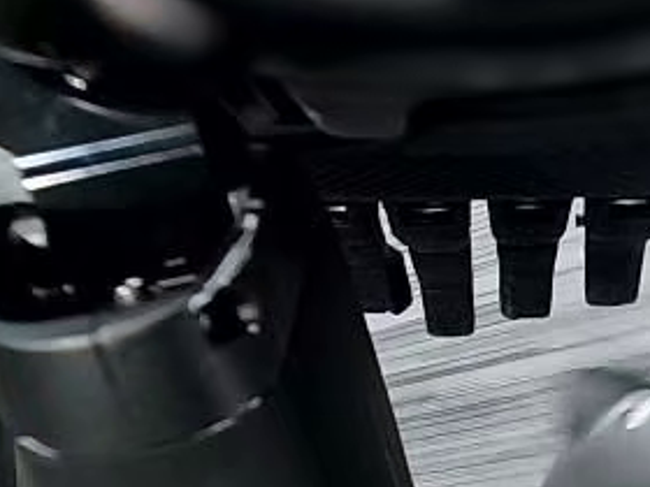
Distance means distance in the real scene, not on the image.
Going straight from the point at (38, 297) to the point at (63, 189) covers 1.0 cm.
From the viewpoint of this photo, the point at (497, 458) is 61.4 cm away.
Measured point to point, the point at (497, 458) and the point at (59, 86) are 61.1 cm apart.
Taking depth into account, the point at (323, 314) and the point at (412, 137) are 1.9 cm apart.
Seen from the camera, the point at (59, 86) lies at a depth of 6.8 cm.
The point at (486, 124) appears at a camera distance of 6.8 cm.
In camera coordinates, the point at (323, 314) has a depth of 7.0 cm.
